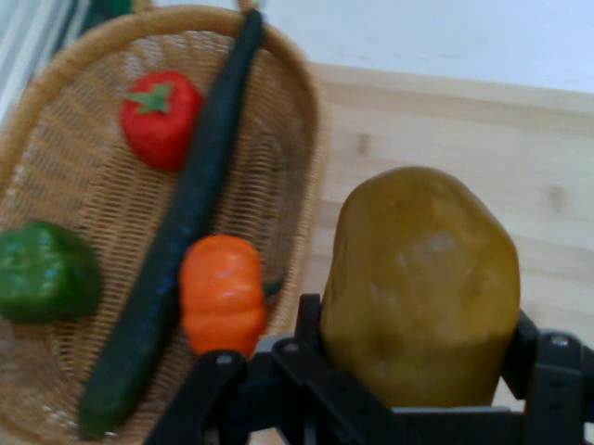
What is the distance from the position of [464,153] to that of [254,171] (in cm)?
17.2

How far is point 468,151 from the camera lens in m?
0.455

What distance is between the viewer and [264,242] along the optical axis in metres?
0.443

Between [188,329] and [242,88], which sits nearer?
[188,329]

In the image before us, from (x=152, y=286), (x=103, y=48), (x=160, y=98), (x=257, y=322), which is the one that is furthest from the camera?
(x=103, y=48)

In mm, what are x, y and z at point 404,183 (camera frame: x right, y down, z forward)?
(29, -11, 155)

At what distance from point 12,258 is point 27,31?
39.9 cm

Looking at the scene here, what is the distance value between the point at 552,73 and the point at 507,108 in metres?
0.062

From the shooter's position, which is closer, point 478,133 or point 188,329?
point 188,329

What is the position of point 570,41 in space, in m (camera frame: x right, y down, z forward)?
(0.241, -0.160, 0.501)

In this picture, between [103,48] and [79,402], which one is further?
[103,48]

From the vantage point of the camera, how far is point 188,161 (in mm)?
422

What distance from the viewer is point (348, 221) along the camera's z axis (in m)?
0.158

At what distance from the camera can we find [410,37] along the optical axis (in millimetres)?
537

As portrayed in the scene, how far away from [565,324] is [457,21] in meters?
0.302

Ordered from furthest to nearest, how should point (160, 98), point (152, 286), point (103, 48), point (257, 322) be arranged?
point (103, 48), point (160, 98), point (152, 286), point (257, 322)

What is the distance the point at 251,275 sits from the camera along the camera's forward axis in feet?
1.169

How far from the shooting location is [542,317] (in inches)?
15.33

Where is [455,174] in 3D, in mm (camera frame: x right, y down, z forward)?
(125, -38, 448)

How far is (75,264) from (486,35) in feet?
1.335

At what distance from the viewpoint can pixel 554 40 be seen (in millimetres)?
505

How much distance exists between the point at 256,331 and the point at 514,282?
0.225 metres

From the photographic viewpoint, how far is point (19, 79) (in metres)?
0.635
